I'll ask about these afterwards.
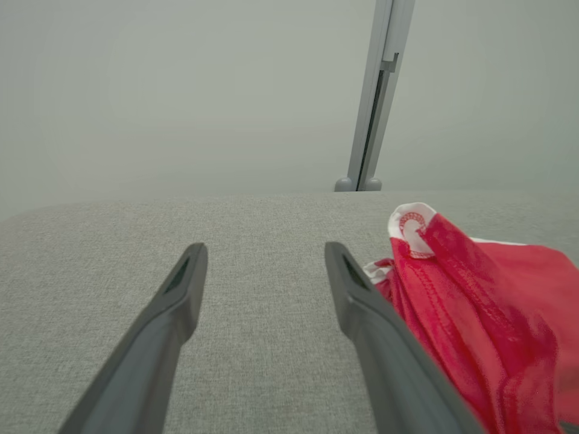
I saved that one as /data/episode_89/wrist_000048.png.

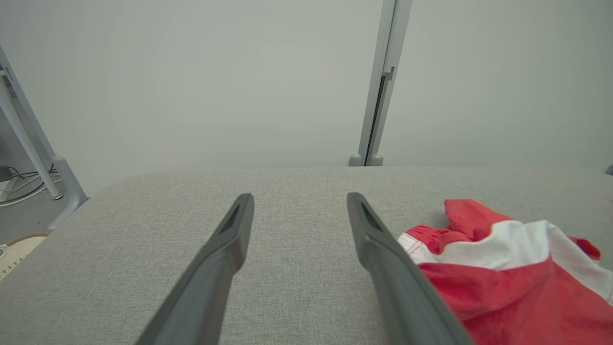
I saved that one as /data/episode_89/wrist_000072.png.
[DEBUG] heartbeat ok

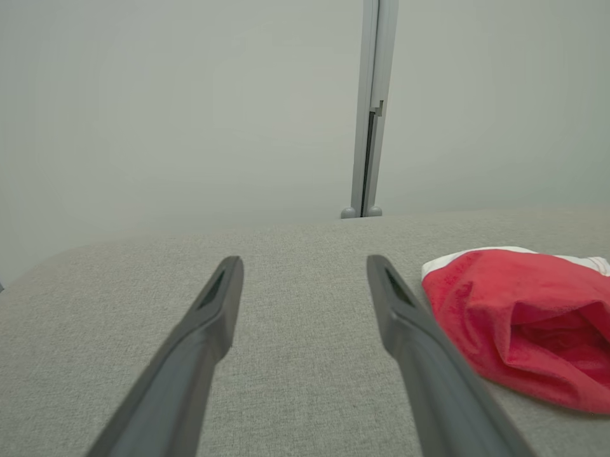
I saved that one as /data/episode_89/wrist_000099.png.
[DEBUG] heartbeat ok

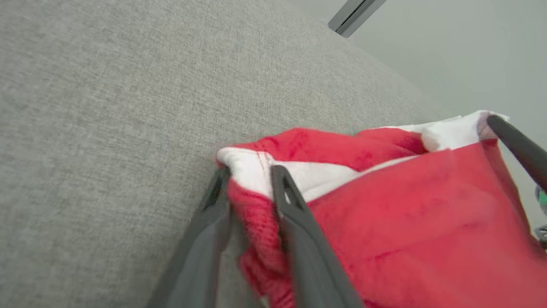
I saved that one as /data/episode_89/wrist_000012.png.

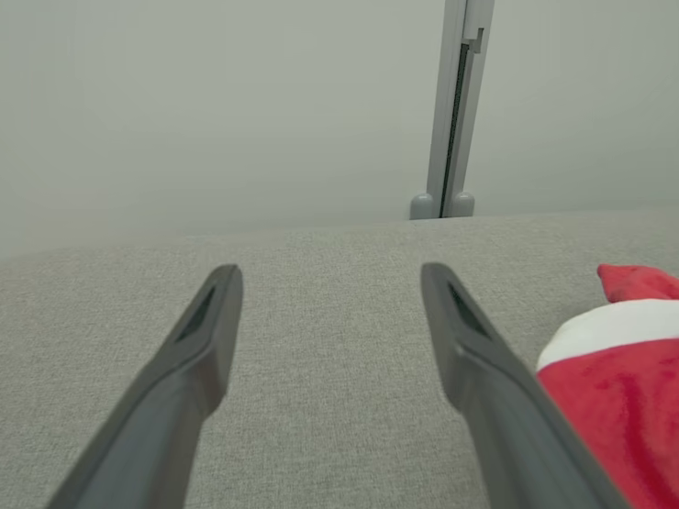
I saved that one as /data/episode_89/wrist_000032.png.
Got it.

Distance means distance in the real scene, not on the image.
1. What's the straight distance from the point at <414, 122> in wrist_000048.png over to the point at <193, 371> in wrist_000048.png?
67.6cm
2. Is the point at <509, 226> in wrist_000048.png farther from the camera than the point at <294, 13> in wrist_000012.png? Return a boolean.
true
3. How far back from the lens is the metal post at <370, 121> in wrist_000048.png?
67.4cm
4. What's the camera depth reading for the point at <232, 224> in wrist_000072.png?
8.4cm
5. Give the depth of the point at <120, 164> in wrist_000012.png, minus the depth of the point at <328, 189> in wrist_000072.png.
-27.8cm
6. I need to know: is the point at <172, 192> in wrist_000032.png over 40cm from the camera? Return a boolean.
true
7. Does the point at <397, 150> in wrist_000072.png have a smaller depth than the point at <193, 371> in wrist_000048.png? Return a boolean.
false
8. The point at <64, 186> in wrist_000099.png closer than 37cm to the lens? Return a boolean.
false
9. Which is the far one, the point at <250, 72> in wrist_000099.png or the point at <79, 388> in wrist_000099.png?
the point at <250, 72> in wrist_000099.png
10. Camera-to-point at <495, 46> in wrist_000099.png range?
69.1cm
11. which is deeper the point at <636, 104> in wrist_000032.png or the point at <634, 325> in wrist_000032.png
the point at <636, 104> in wrist_000032.png
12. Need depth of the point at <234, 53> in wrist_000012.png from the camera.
15.8cm
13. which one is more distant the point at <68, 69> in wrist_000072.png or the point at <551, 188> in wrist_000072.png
the point at <68, 69> in wrist_000072.png
